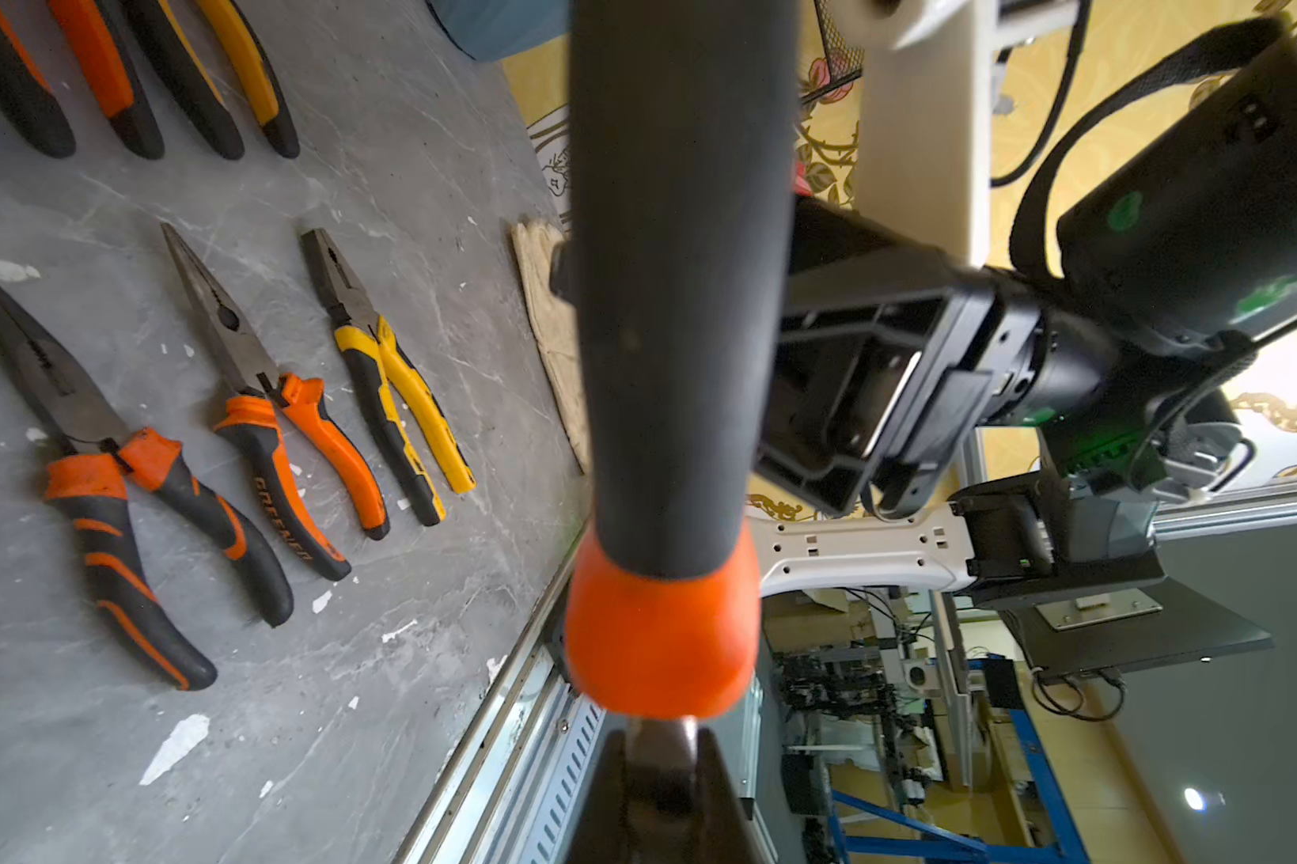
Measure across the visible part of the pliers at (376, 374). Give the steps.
Actual size ≈ 3.7 cm
Opposite edges: (354, 387), (408, 358)
Size in pixels = sqrt((408 - 354)^2 + (387 - 358)^2) = 61 px
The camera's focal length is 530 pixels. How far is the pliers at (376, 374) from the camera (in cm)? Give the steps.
Depth = focal length * actual size / size in pixels = 530 * 3.7 / 61 = 32.1 cm
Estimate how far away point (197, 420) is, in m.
0.242
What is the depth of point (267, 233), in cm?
29.0
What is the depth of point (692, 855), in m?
0.065
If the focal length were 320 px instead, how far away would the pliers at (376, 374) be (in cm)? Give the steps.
Depth = focal length * actual size / size in pixels = 320 * 3.7 / 61 = 19.4 cm
